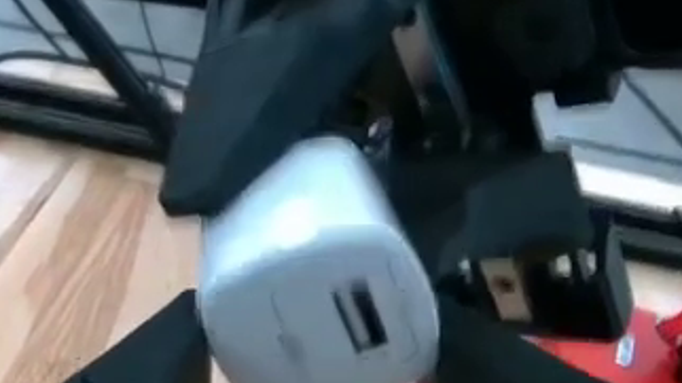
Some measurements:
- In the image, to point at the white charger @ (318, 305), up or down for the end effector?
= up
